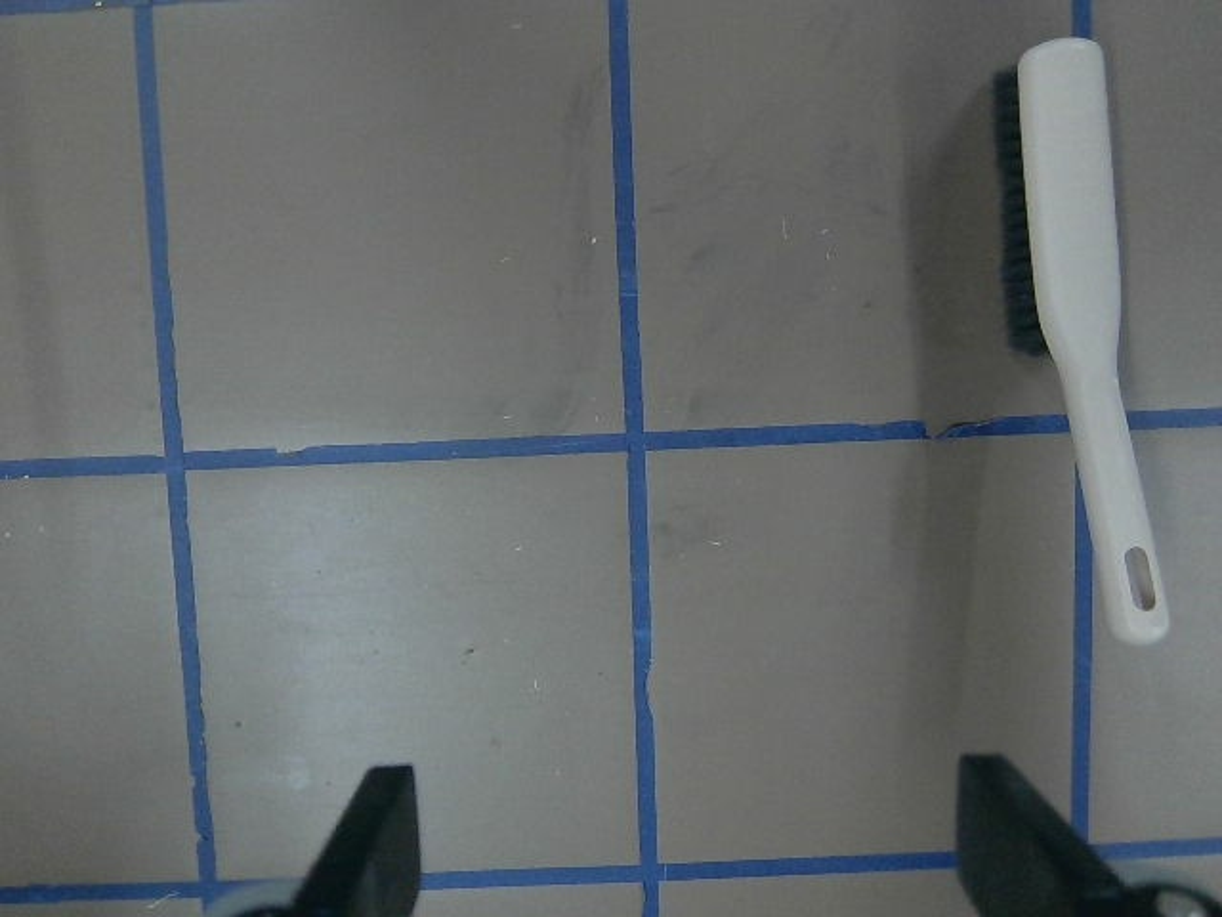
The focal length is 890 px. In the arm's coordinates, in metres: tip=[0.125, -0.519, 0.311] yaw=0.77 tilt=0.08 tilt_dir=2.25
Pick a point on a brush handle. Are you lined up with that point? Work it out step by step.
Brush handle: at (1127, 562)
Going straight down, the gripper lands at: (639, 556)
Offset right in the picture ≈ 0.218 m
Offset up in the picture ≈ 0.003 m
Picture right, in the arm's axes = (cos(yaw), sin(yaw)) = (cos(0.77), sin(0.77)) = (0.718, 0.696)
Picture up, in the arm's axes = (-sin(yaw), cos(yaw)) = (-0.696, 0.718)
Move = offset right × picture right + offset up × picture up = 0.218 × (0.718, 0.696) + 0.003 × (-0.696, 0.718) = (0.154, 0.154) m
New position = tip + move = (0.125, -0.519) + (0.154, 0.154) = (0.279, -0.365) m
Distance to move = √(0.154² + 0.154²) = 0.218 m
Lined up (within 0.02 m)? 0.218 ≥ 0.02, so no
